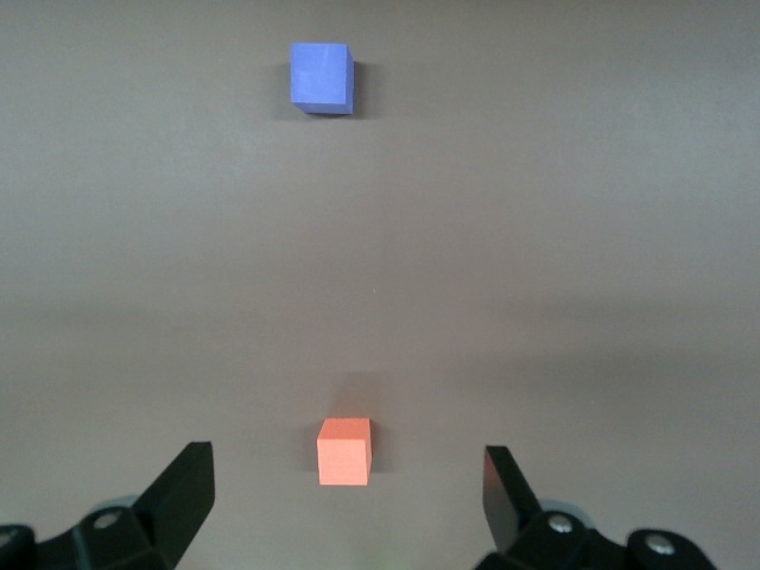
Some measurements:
the blue block seen at 321,65 fingertip range: 44 centimetres
the orange block seen at 344,444 fingertip range: 43 centimetres
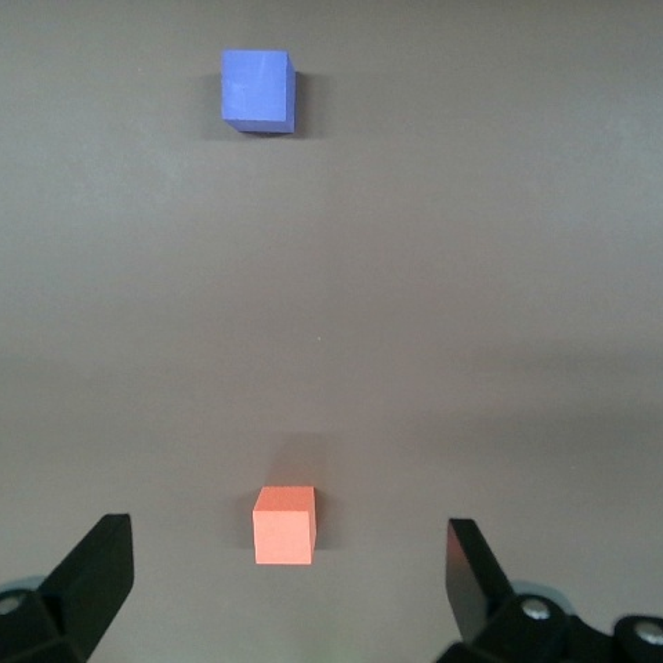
the orange block seen at 285,518 fingertip range: 43 centimetres
the blue block seen at 257,76 fingertip range: 44 centimetres
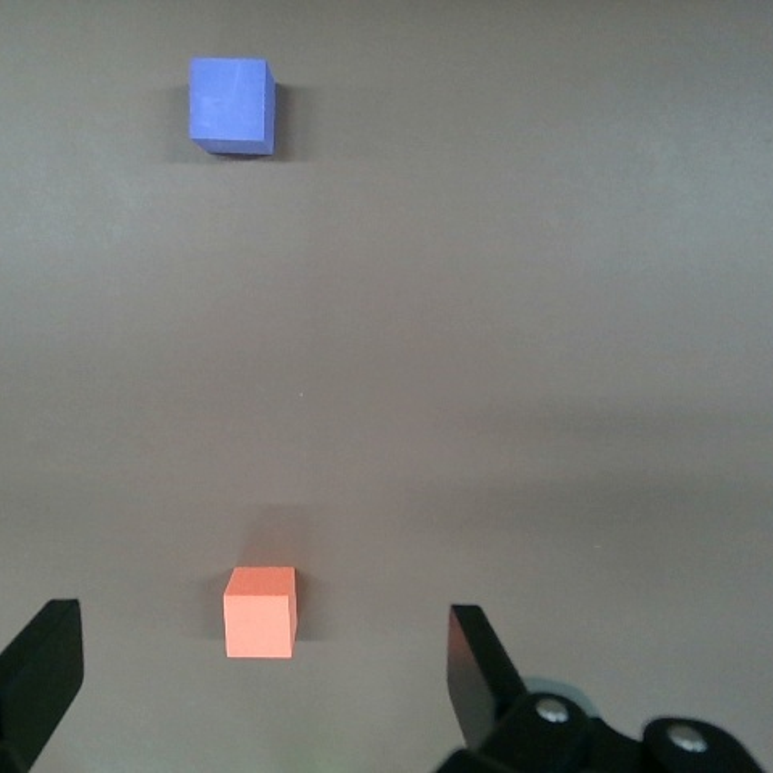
the orange block seen at 260,603 fingertip range: 43 centimetres
the blue block seen at 231,89 fingertip range: 44 centimetres
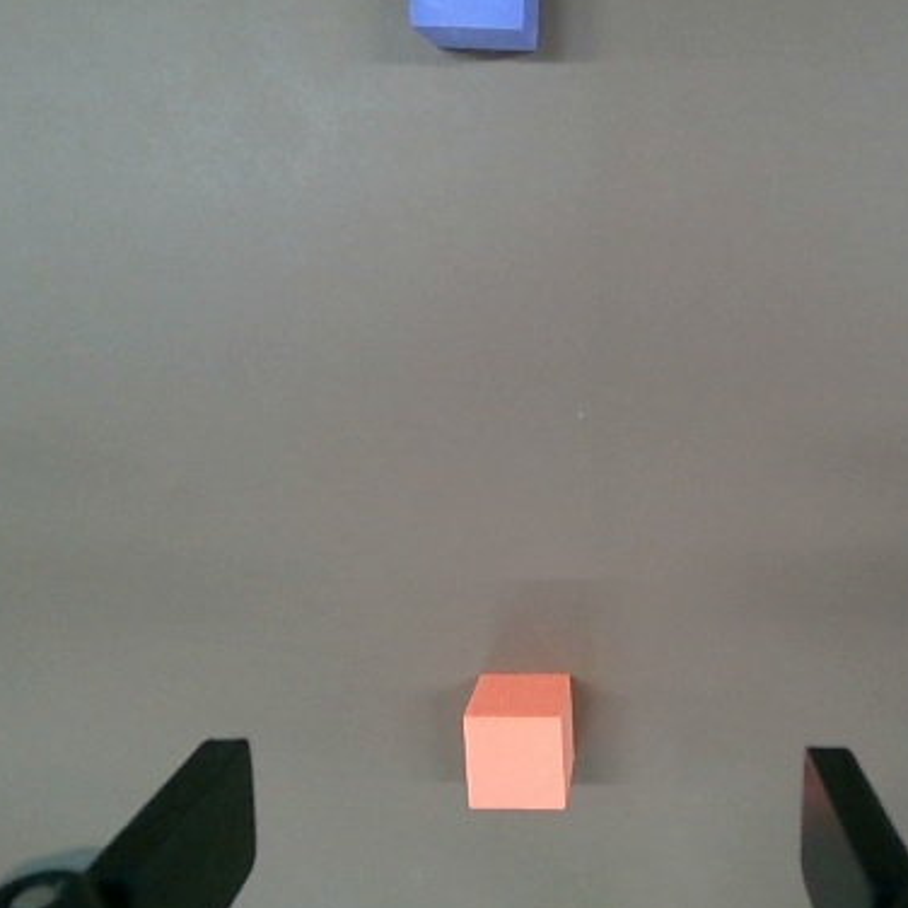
the orange block fingertip range: 43 centimetres
